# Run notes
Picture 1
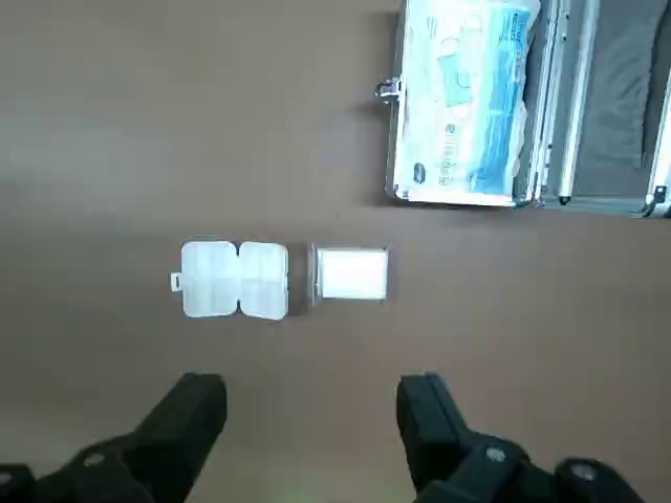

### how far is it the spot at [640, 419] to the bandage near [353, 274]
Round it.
51 centimeters.

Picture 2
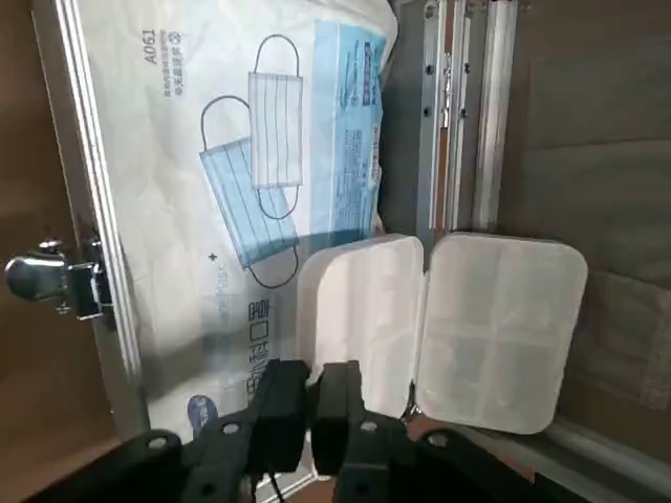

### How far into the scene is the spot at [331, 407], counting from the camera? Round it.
12 centimeters.

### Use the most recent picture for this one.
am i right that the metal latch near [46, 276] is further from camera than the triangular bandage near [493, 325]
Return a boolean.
False

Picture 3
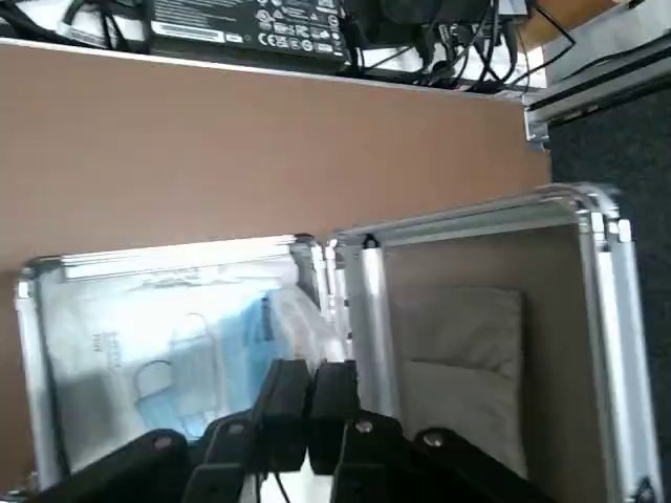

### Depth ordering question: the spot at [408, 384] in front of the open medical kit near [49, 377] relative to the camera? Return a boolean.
False

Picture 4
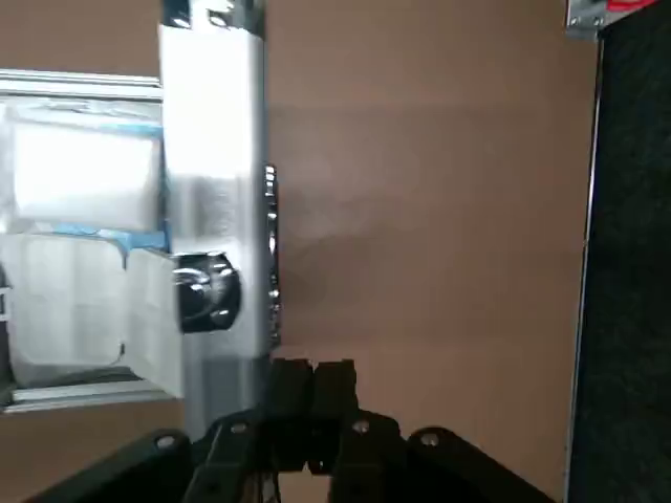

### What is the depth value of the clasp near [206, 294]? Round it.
16 centimeters.

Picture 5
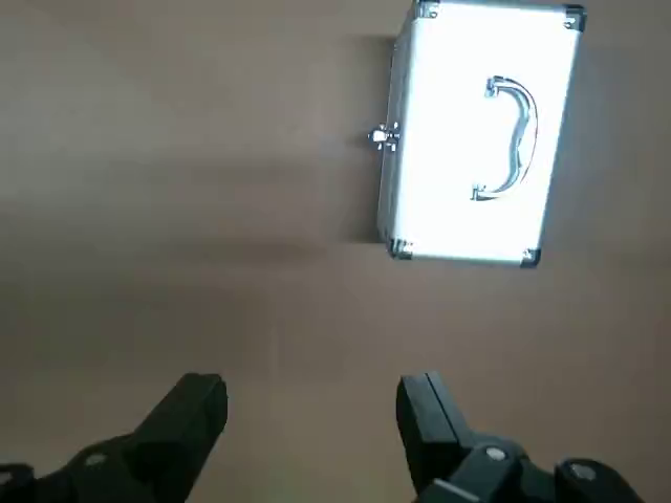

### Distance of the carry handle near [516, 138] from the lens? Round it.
41 centimeters.

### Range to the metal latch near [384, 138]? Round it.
44 centimeters.

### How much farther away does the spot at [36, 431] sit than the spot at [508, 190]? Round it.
21 centimeters.

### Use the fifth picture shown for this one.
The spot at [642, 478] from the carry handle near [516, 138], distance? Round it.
64 centimeters.

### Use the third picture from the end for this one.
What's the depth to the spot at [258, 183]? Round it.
37 centimeters.

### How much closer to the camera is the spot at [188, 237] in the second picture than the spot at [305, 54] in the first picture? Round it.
38 centimeters.

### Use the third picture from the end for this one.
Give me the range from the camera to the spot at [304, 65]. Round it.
39 centimeters.

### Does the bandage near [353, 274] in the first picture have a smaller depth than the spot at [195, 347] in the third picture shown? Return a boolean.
False

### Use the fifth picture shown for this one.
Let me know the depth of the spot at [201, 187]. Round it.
54 centimeters.

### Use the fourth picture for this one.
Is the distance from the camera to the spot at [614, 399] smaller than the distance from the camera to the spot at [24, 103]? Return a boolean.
False

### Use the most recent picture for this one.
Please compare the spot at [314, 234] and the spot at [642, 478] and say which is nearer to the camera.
The spot at [314, 234].

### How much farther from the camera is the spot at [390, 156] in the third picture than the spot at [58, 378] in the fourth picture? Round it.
12 centimeters.

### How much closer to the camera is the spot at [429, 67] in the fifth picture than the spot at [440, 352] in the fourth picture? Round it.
9 centimeters.

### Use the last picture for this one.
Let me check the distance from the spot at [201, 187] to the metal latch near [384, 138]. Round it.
26 centimeters.

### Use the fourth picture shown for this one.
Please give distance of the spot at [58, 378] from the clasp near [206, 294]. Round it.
26 centimeters.

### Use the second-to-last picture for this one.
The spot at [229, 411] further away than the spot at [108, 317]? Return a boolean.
False

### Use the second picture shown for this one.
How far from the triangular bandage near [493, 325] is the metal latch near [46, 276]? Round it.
20 centimeters.

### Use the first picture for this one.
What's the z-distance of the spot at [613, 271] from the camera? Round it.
59 centimeters.

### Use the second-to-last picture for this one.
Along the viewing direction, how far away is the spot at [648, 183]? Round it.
49 centimeters.

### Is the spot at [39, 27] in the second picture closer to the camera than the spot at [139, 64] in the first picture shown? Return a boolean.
True

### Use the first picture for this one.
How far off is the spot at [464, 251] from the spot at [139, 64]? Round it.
53 centimeters.

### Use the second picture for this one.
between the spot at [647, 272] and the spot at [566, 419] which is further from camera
The spot at [566, 419].

